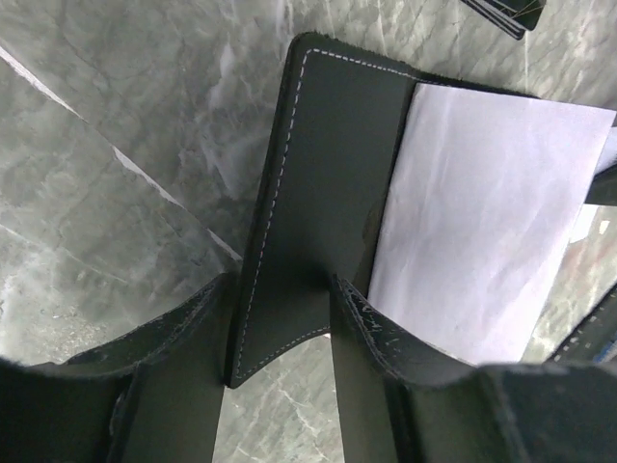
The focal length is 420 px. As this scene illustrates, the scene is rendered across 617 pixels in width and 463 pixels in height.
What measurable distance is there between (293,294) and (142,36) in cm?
9.7

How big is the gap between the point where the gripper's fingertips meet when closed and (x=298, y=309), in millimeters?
17

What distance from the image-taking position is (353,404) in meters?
0.09

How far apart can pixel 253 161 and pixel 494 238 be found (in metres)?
0.09

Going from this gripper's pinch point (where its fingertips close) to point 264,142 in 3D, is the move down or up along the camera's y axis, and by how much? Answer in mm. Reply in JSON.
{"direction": "up", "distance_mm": 48}

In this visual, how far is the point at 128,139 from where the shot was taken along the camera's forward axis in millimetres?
117

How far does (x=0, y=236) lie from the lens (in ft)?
0.36

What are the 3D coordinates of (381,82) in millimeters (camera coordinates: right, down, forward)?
(25, -52, 146)

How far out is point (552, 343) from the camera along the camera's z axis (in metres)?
0.31

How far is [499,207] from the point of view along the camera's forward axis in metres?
0.15

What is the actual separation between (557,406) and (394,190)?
0.464 feet

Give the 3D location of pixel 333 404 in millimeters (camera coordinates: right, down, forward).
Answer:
(12, 88, 210)

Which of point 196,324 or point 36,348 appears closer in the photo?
point 196,324

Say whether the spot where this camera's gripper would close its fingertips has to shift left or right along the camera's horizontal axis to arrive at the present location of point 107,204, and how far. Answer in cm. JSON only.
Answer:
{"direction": "left", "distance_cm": 5.0}

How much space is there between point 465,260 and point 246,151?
0.09 meters

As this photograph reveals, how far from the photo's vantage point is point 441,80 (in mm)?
163

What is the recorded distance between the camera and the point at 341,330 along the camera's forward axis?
110 mm

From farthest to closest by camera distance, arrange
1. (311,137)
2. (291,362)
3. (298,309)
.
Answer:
(291,362) > (298,309) > (311,137)

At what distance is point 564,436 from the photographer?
3.0cm

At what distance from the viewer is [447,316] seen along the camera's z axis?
0.16 m

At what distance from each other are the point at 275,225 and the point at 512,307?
0.298 feet

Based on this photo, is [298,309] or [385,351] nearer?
[385,351]

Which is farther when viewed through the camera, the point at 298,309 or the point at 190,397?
the point at 298,309

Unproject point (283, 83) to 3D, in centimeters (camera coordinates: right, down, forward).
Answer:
(-0.8, -4.6, 12.9)

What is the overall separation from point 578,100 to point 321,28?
6.08 inches

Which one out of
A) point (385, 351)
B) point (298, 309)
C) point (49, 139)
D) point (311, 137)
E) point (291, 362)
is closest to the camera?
point (385, 351)

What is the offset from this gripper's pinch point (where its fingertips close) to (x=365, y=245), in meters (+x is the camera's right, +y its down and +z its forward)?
(0.033, -0.013, 0.026)
